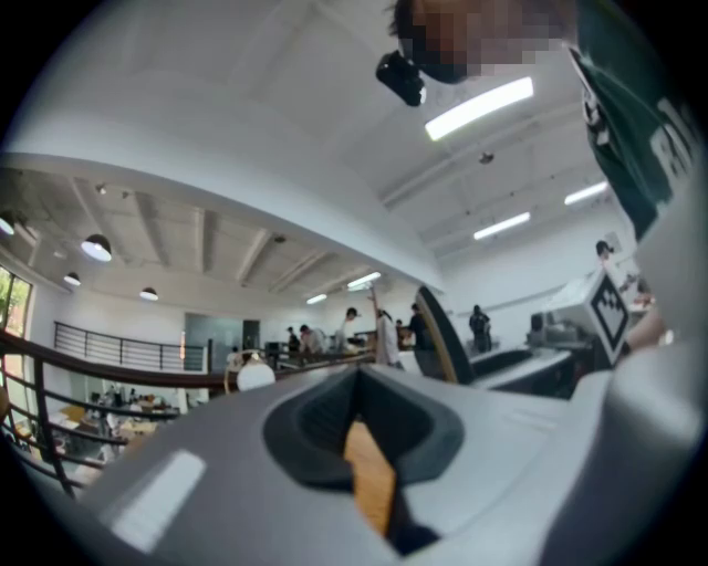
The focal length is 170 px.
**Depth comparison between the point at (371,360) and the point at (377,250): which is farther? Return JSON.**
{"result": "point at (377,250)"}

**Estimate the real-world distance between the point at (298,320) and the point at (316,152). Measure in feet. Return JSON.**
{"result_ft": 18.3}

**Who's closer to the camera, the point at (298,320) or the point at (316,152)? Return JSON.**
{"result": "point at (316,152)"}

